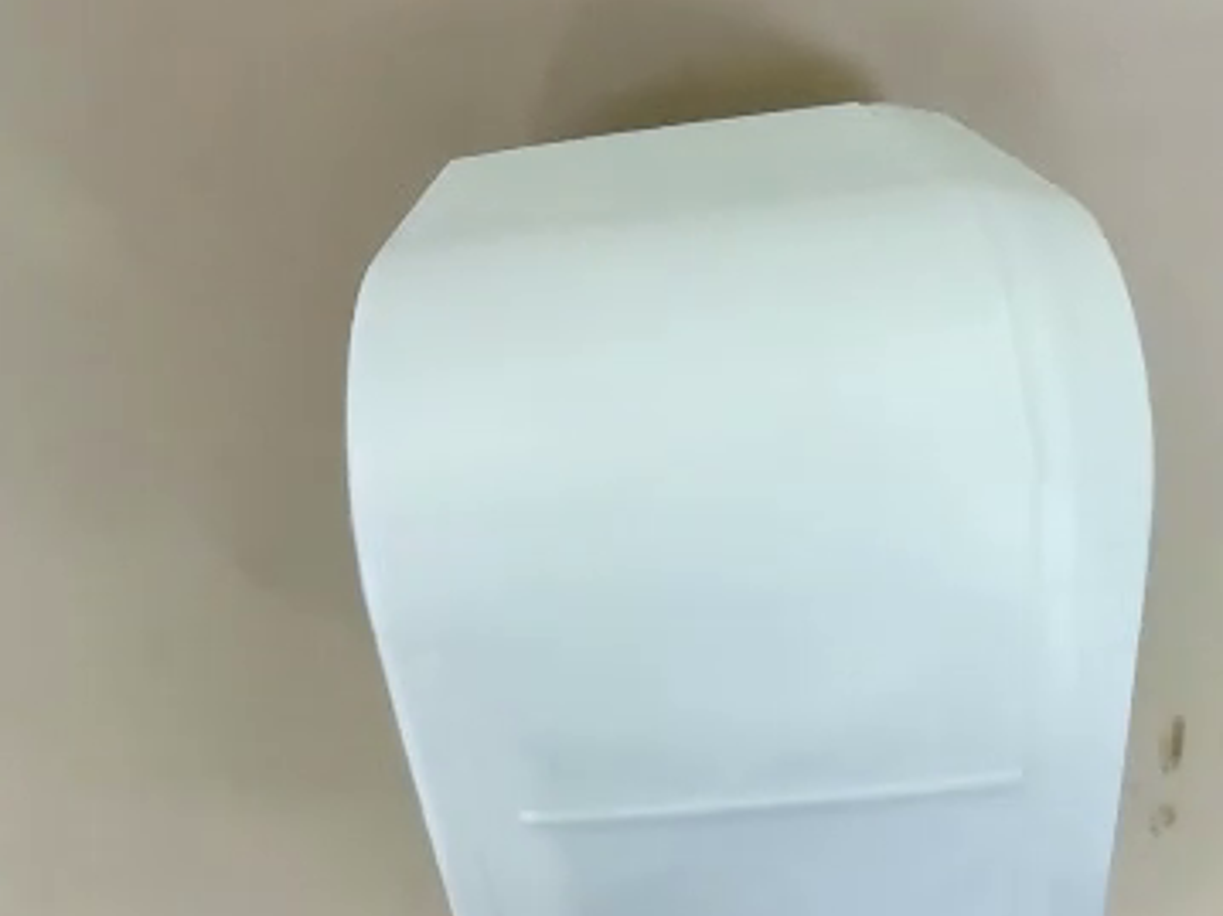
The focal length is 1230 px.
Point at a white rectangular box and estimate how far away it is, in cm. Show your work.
Location: (737, 624)
Endpoints: (397, 718), (1132, 681)
Size in the image = √((1132 − 397)² + (718 − 681)²) = 736 px
Actual size ≈ 4.7 cm
Distance = focal length × actual size / size in the image = 1230 × 4.7 / 736 = 7.9 cm
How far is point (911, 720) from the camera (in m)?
0.075
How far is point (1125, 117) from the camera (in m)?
0.125
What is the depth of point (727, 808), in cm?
7.8
